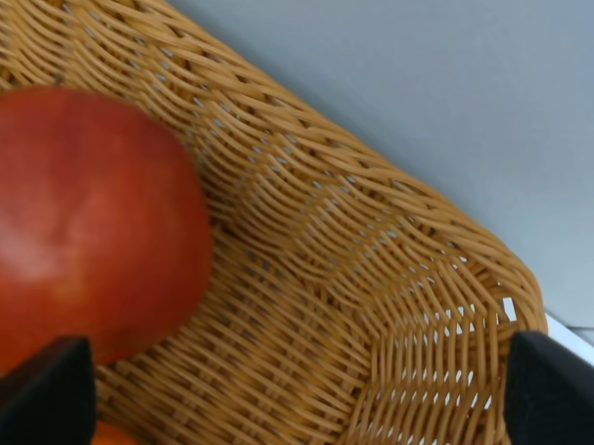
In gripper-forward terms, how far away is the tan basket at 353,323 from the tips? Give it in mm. Roughly 99 mm ahead of the tips.
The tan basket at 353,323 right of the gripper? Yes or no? Yes
